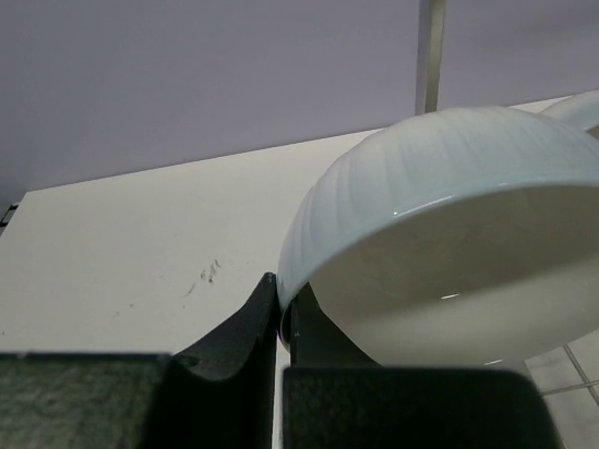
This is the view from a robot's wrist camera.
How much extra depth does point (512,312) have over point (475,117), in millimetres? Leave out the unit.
61
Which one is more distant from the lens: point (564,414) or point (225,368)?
point (564,414)
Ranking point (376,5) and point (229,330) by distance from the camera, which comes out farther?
point (376,5)
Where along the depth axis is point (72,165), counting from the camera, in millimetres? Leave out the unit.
491
